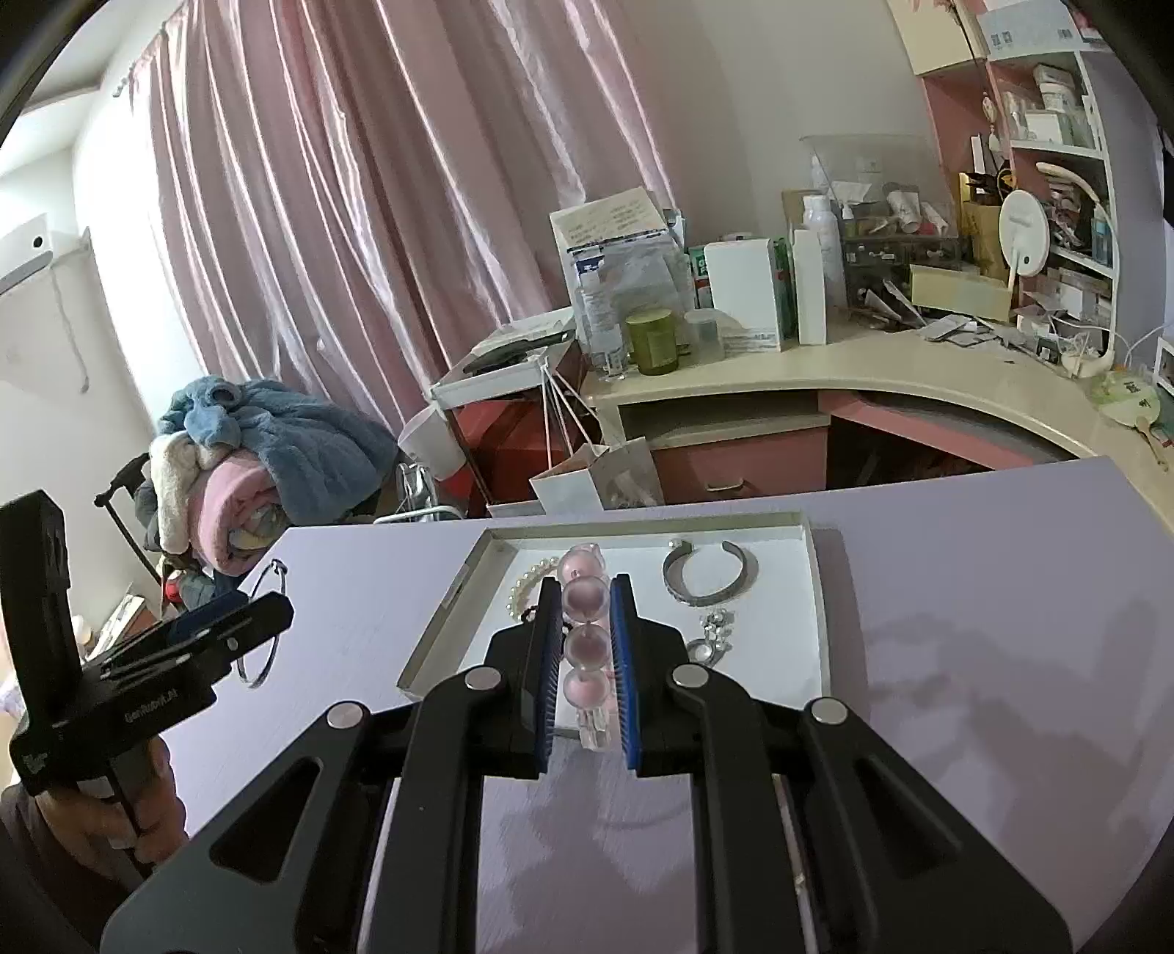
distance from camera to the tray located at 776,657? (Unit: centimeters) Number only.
26.5
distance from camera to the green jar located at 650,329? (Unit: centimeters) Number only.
67.7
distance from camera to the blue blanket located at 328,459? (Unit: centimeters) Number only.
102.4
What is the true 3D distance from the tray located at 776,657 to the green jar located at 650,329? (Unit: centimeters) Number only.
54.1
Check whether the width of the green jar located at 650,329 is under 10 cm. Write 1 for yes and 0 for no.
1
